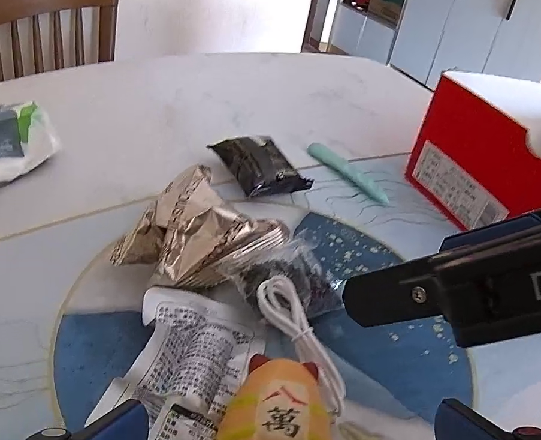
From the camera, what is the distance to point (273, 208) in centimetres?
33.2

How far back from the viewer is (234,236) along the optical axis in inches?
9.60

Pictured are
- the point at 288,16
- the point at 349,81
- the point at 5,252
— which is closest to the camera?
the point at 5,252

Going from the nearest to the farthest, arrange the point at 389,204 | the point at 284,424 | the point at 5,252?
the point at 284,424 < the point at 5,252 < the point at 389,204

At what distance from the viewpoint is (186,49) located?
1.191m

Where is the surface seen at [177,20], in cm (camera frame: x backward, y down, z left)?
(-112.0, -55.1, 25.4)

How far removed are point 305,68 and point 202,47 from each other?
2.391ft

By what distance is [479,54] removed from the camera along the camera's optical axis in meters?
1.995

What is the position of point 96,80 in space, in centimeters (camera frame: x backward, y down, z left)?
(-48.3, -17.0, 20.4)

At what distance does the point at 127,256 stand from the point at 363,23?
111.98 inches

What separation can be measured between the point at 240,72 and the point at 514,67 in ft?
6.084

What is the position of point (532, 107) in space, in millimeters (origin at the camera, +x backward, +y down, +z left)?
(-439, -140, -296)

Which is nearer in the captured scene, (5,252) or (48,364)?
(48,364)

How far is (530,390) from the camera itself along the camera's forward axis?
0.768ft

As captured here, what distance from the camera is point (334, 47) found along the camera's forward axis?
297.4 centimetres

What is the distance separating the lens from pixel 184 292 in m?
0.240

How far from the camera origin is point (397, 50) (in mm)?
2491

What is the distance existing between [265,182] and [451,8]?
7.504 feet

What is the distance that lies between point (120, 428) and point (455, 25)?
8.136 feet

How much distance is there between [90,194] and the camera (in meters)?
0.317

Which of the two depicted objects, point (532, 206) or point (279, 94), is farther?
point (279, 94)

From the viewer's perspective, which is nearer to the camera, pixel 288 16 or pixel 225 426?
pixel 225 426

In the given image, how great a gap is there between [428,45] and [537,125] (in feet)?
6.817
